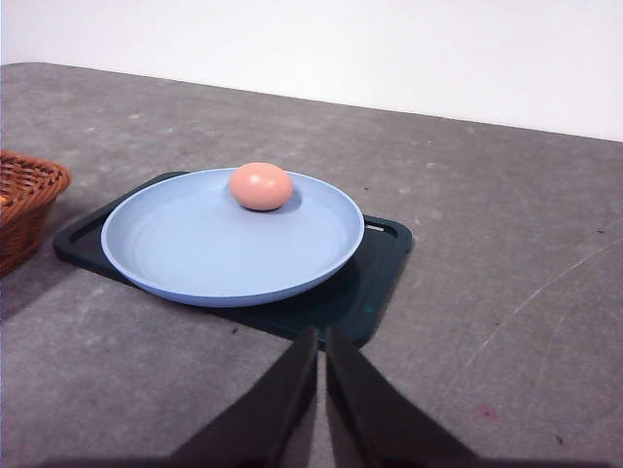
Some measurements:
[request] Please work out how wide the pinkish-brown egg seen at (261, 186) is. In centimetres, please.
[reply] roughly 5.8 centimetres
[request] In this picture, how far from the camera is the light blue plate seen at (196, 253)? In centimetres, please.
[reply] It's about 34.8 centimetres away.
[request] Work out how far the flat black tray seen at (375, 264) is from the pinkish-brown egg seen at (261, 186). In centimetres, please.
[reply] The distance is about 12.0 centimetres.
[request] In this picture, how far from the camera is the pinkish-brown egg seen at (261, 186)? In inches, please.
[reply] Somewhere near 15.1 inches.
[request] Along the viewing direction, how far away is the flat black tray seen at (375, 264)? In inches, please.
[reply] 13.9 inches or so.
